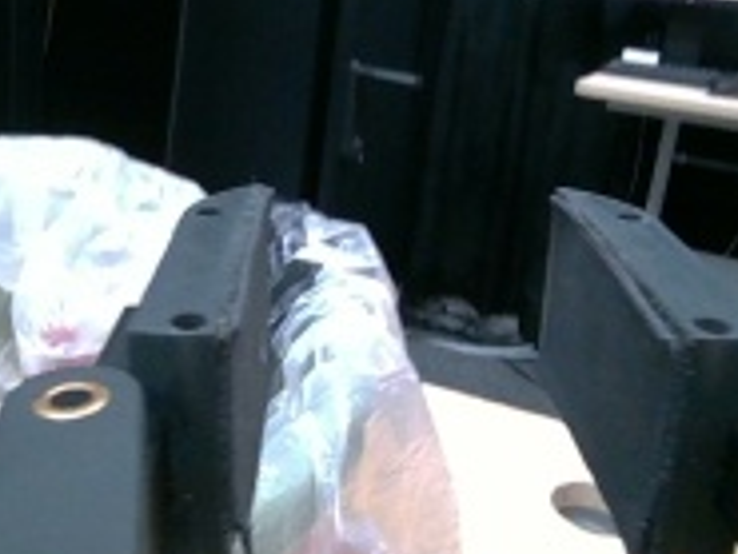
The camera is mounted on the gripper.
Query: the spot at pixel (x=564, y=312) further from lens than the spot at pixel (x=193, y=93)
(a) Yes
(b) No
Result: (b) No
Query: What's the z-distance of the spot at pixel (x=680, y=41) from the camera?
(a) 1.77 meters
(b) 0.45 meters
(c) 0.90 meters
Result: (a) 1.77 meters
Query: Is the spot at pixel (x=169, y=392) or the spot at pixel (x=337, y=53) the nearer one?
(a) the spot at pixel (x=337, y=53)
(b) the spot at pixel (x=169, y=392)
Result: (b) the spot at pixel (x=169, y=392)
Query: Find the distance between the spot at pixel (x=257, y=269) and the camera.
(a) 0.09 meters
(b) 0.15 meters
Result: (a) 0.09 meters
